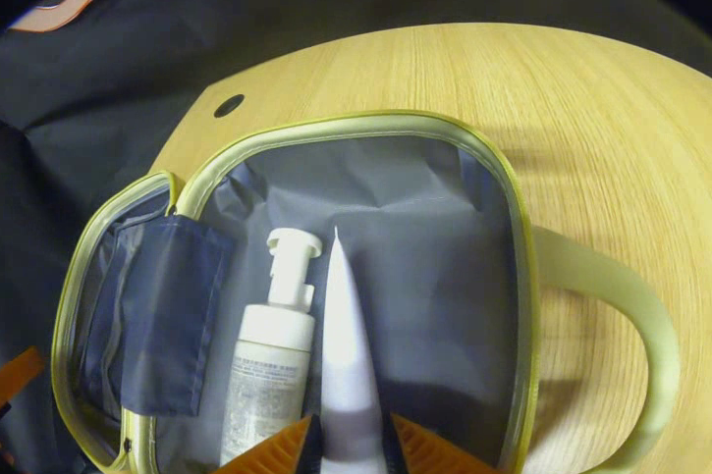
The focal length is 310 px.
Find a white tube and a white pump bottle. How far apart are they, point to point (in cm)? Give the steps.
White tube: pixel (346, 363), depth ≈ 14.9 cm
White pump bottle: pixel (269, 363), depth ≈ 16.0 cm
Offset across the image ≈ 4.1 cm
Depth offset = 16.0 - 14.9 = 1.1 cm
Distance = √(offset across the image² + depth offset²) = √(4.1² + 1.1²) = 4.2 cm
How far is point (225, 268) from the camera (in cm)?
22.9
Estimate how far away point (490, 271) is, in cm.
16.3
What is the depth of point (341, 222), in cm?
21.0
